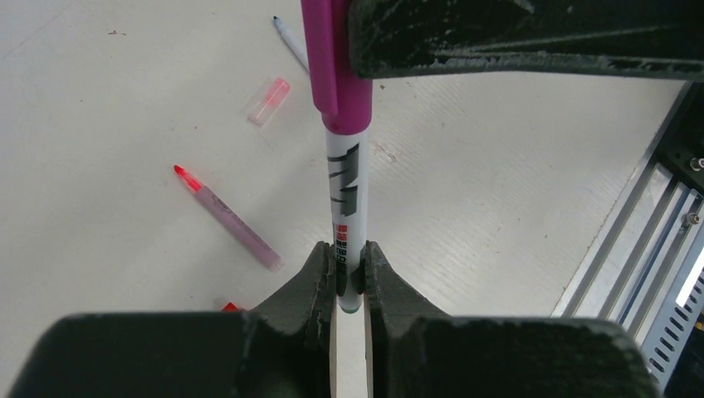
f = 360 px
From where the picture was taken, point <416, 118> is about 30.4cm away.
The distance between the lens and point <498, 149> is 31.6cm.
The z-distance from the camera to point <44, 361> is 3.3cm.
